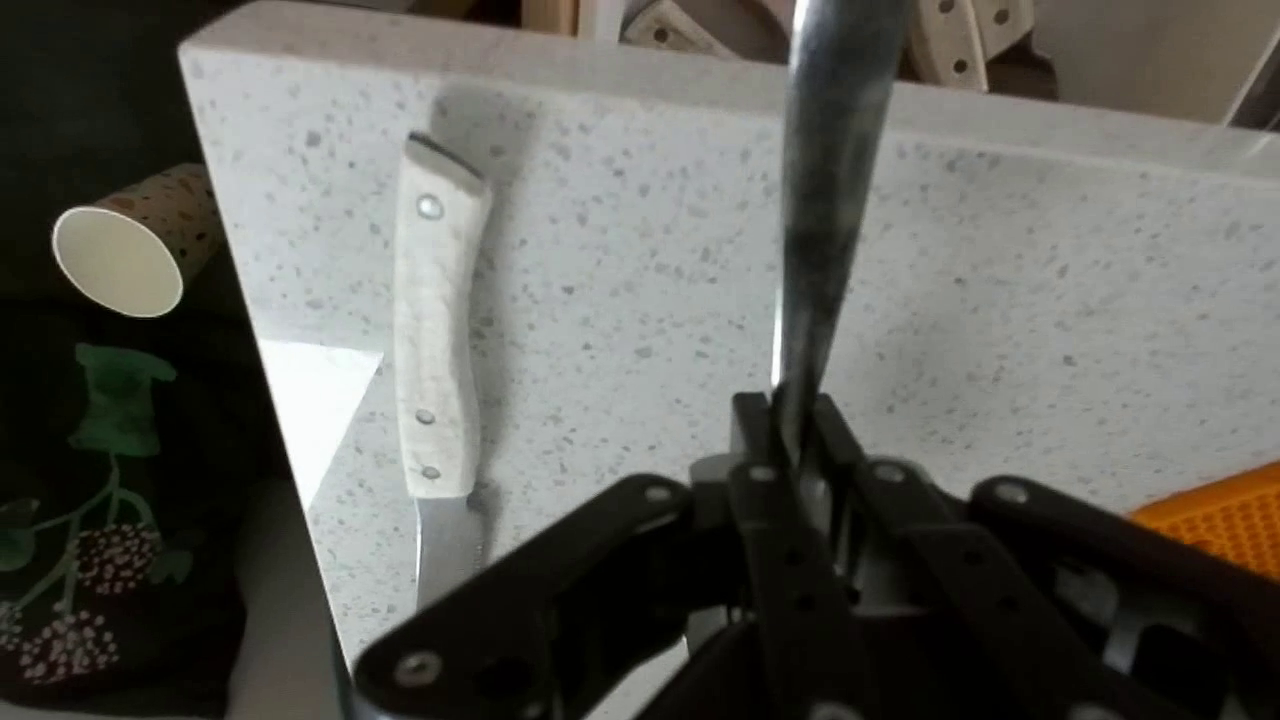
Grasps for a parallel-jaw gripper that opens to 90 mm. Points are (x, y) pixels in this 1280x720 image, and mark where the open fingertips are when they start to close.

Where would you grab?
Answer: [[360, 327], [520, 351]]

